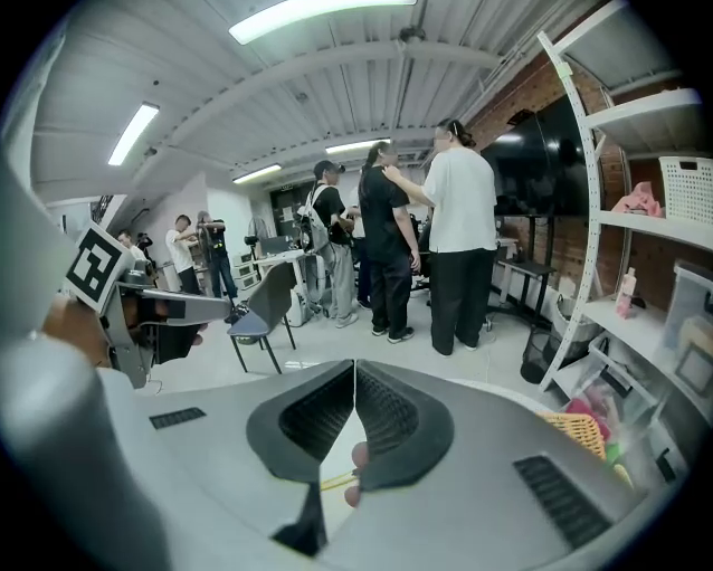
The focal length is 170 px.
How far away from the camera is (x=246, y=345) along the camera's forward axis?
5.137ft

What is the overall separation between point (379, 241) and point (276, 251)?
1777 millimetres

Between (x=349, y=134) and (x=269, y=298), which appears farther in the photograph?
(x=349, y=134)

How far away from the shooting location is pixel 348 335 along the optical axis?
1599mm

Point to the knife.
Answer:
[333, 482]

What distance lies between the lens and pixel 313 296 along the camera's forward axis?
2071mm

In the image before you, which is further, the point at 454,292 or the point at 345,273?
the point at 345,273

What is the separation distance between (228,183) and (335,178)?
381.6 centimetres

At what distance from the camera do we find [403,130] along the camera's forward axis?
255.7 centimetres

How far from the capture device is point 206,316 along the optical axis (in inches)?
6.42

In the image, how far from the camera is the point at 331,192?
1304mm

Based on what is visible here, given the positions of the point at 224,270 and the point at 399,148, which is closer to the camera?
the point at 224,270

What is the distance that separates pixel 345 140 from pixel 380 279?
127.05 inches

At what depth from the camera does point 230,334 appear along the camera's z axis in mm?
1024

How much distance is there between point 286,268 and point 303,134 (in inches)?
120.59

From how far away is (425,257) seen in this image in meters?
1.884

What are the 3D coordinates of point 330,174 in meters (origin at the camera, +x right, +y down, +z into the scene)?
(-0.239, -1.003, 1.359)

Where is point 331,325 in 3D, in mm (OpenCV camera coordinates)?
(-275, 441, 1807)
